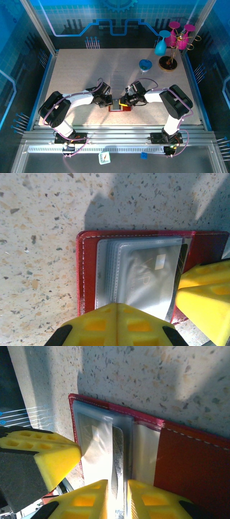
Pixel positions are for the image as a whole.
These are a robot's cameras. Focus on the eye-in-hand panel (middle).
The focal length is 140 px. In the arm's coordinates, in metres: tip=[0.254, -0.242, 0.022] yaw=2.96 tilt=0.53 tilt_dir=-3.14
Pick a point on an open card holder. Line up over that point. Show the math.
Open card holder: pixel (88, 274)
Going straight down, the gripper lands at: (107, 299)
Offset right in the picture ≈ -0.014 m
Offset up in the picture ≈ 0.028 m
Picture right, in the arm's axes = (cos(yaw), sin(yaw)) = (cos(2.96), sin(2.96)) = (-0.984, 0.181)
Picture up, in the arm's axes = (-sin(yaw), cos(yaw)) = (-0.181, -0.984)
Move = offset right × picture right + offset up × picture up = -0.014 × (-0.984, 0.181) + 0.028 × (-0.181, -0.984) = (0.009, -0.030) m
Target = tip + move = (0.254, -0.242) + (0.009, -0.030) = (0.263, -0.272) m
Length of the move = √(0.009² + (-0.030)²) = 0.031 m
Lined up already (within 0.02 m)? 0.031 ≥ 0.02, so no
